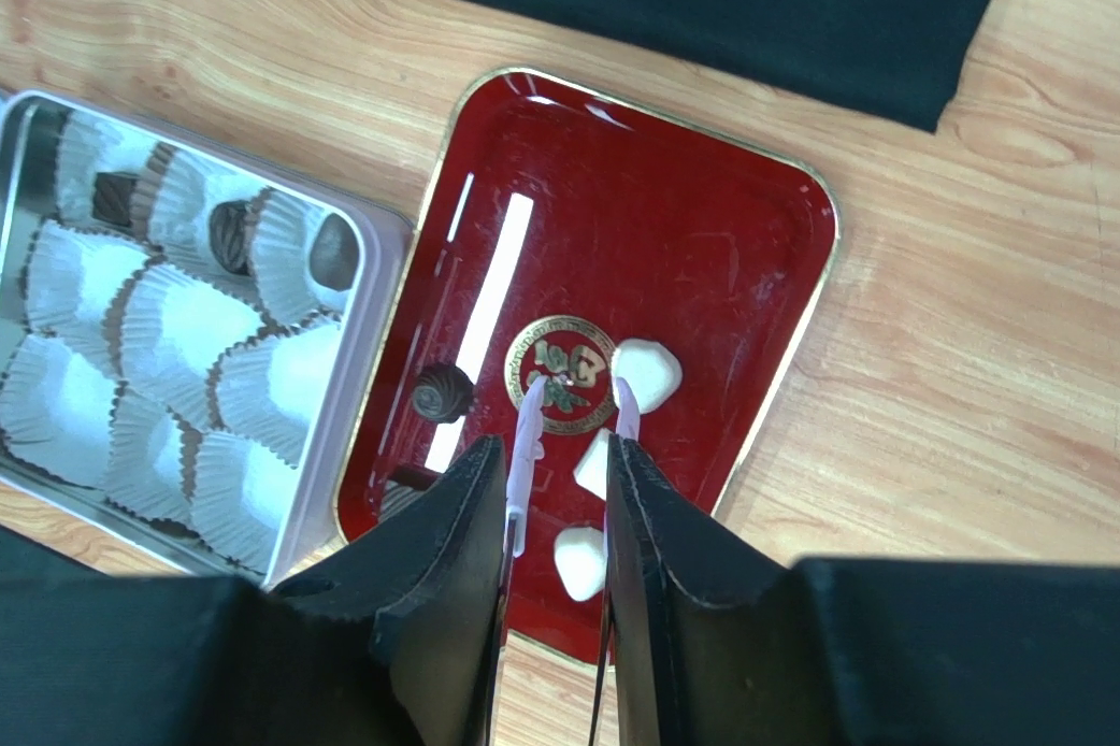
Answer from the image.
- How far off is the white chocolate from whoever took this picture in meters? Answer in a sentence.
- The camera is 0.299 meters from the white chocolate.
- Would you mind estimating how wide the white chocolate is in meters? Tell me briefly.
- 0.031 meters
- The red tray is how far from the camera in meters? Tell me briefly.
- Depth: 0.290 meters.
